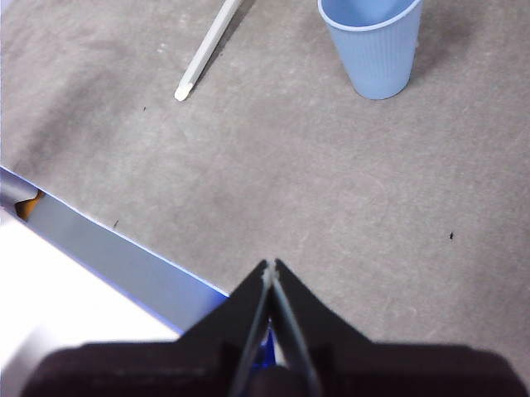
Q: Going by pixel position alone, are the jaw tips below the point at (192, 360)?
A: no
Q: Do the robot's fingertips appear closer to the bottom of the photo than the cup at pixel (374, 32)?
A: yes
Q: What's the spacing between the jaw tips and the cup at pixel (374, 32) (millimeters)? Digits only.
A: 225
